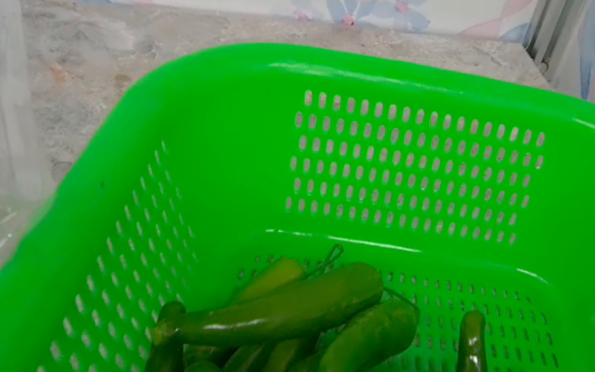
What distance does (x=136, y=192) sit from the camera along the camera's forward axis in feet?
0.693

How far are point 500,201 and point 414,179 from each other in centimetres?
5.2

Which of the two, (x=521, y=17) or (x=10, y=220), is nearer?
(x=10, y=220)

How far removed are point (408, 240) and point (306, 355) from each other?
102 millimetres

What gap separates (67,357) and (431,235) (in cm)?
19.1

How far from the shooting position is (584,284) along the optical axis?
0.882 ft

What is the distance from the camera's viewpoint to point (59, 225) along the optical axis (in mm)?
179

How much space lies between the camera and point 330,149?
28.0cm

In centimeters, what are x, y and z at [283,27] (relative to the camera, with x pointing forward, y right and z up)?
(47.4, -1.1, 13.8)

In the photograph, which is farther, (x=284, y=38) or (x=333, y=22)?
(x=333, y=22)

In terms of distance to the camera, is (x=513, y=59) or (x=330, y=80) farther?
(x=513, y=59)

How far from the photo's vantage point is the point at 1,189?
326mm

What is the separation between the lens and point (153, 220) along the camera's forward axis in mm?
226

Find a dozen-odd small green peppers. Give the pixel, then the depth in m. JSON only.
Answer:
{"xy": [283, 313], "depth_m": 0.221}

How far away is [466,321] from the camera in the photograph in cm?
22.8

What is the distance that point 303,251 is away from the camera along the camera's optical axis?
0.973 ft

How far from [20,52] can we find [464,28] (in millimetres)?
406

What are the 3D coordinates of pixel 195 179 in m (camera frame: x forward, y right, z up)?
(0.260, -0.046, 0.005)
